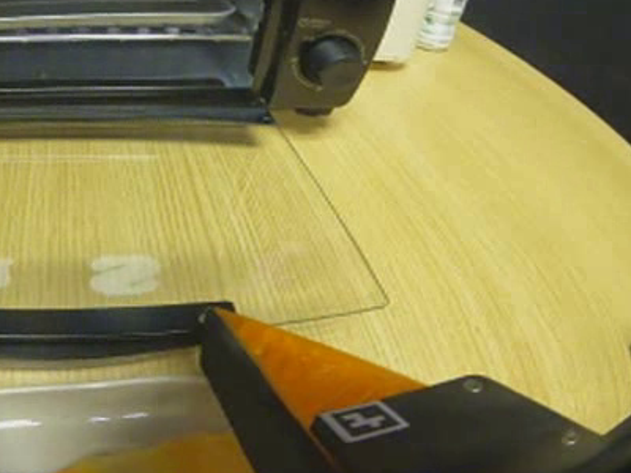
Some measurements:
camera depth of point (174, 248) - 10.0 in
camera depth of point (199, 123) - 13.2 in
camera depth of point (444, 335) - 10.7 in
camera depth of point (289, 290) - 10.2 in
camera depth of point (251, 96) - 12.3 in
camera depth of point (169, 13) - 10.9 in
